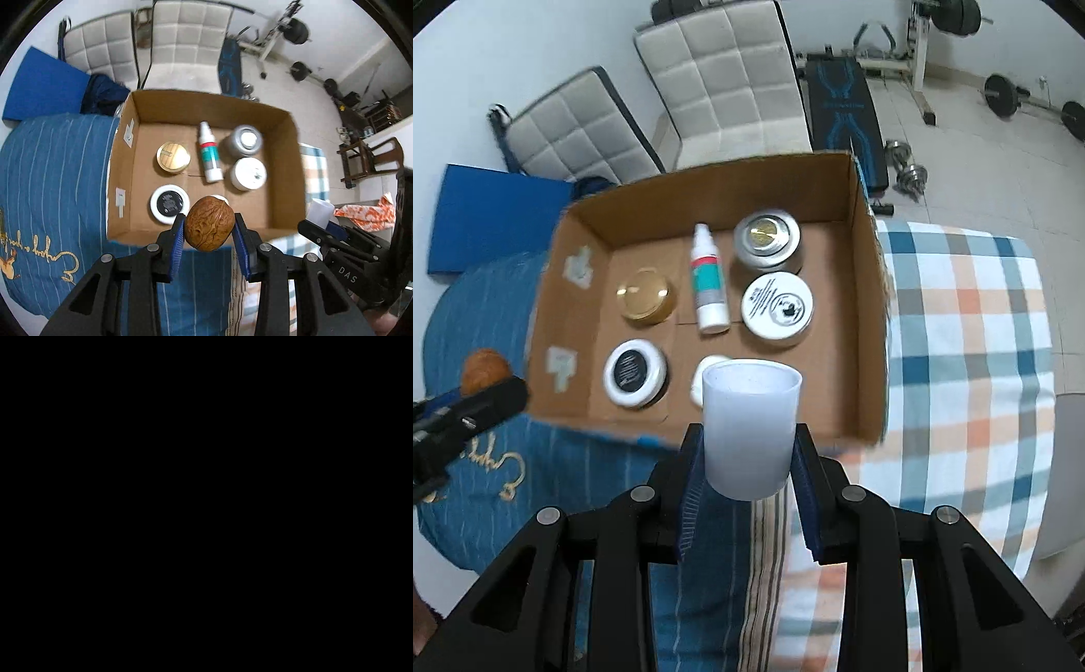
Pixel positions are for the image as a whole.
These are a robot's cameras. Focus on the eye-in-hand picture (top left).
Q: How far does the camera sit from the white spray bottle at pixel (210, 153)? Answer in a sentence.
A: The z-distance from the camera to the white spray bottle at pixel (210, 153) is 32.3 cm.
Q: Find the real distance, not the image one, between the silver tin at pixel (244, 141) and the gold-lidded jar at pixel (173, 158). Answer in a sentence.
A: The gold-lidded jar at pixel (173, 158) lies at a distance from the silver tin at pixel (244, 141) of about 14.5 cm.
Q: Check which of the open cardboard box at pixel (281, 165) and the black-lidded white jar at pixel (170, 203) is farther from the camera. Answer in a sentence.
A: Of the pair the open cardboard box at pixel (281, 165) and the black-lidded white jar at pixel (170, 203), the one farther out is the open cardboard box.
